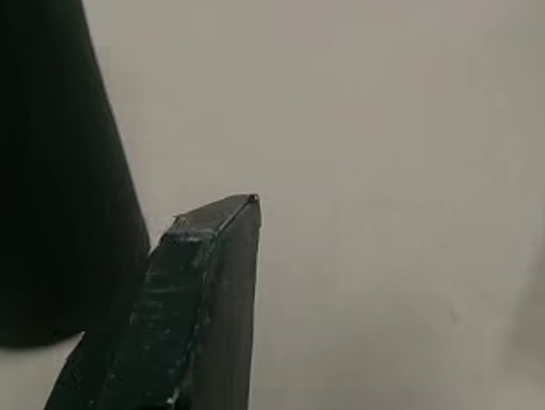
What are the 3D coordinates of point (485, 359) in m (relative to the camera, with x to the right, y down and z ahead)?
(0.052, 0.038, 0.172)

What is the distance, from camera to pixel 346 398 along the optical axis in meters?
0.170

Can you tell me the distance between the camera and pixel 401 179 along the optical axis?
21.9 cm

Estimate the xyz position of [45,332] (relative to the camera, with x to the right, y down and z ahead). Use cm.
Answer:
(-6.0, 3.4, 19.8)

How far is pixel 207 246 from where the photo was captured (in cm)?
7.8

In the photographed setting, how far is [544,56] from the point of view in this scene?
25.4cm

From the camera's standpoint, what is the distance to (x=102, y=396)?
6.5cm

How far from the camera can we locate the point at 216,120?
10.12 inches

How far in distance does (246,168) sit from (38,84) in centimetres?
9.1

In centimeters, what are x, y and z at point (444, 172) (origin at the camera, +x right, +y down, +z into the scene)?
(5.5, -1.0, 21.9)

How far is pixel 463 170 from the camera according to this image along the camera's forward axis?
218 mm

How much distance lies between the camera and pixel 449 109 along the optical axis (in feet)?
0.787

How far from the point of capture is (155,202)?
231mm
